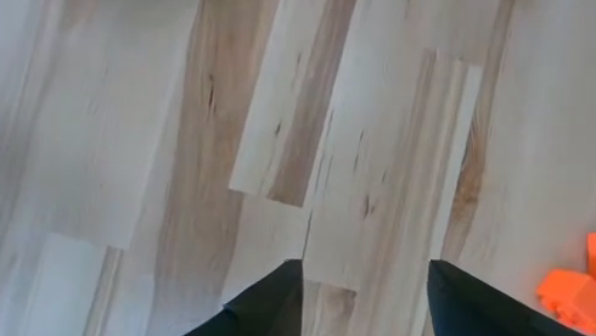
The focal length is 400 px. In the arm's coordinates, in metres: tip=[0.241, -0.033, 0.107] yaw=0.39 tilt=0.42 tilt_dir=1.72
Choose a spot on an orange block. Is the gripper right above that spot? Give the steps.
Orange block: at (583, 304)
Where the gripper would land: (332, 257)
Gap right in the picture ≈ 0.136 m
Gap up in the picture ≈ -0.027 m
Picture right, in the arm's axes = (cos(yaw), sin(yaw)) = (cos(0.39), sin(0.39)) = (0.925, 0.380)
Picture up, in the arm's axes = (-sin(yaw), cos(yaw)) = (-0.380, 0.925)
Move = gap right · picture right + gap up · picture up = 0.136 · (0.925, 0.380) + (-0.027) · (-0.380, 0.925) = (0.136, 0.027) m
New position = tip + move = (0.241, -0.033) + (0.136, 0.027) = (0.377, -0.006) m
Length of the move = √(0.136² + 0.027²) = 0.139 m
Lined up (within 0.02 m)? 0.139 ≥ 0.02, so no
